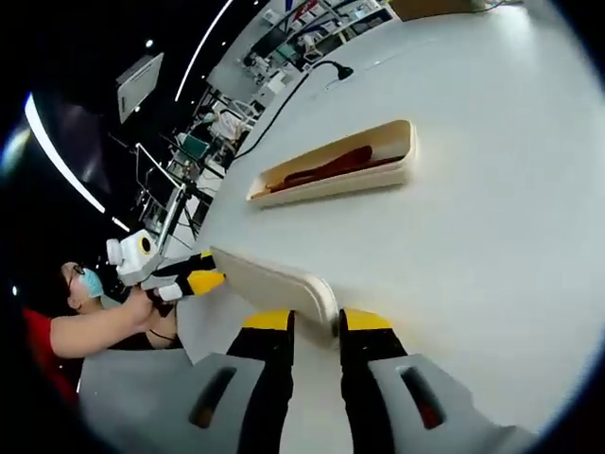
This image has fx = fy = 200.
- distance from camera to the utensils at [326, 167]: 20.5 cm
- depth reading for the case at [401, 142]: 13.9 cm
- measured distance the case at [401, 142] to the surface at [227, 236]: 33.0 cm
- closer to camera (the lid at [274, 283] vs the surface at [276, 177]): the lid at [274, 283]
- the surface at [204, 174] vs the surface at [337, 206] farther: the surface at [204, 174]
